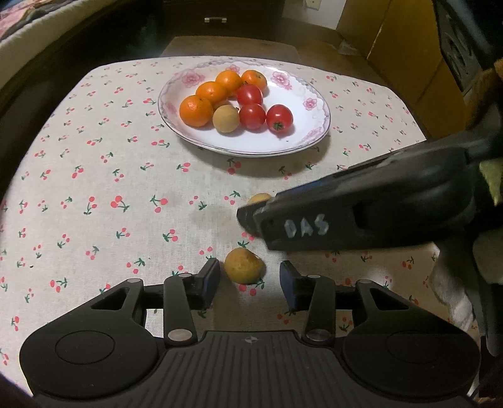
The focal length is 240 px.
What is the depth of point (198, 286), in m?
0.11
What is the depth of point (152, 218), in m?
0.18
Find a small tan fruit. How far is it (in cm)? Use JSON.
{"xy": [244, 265], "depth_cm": 15.2}
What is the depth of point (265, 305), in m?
0.17
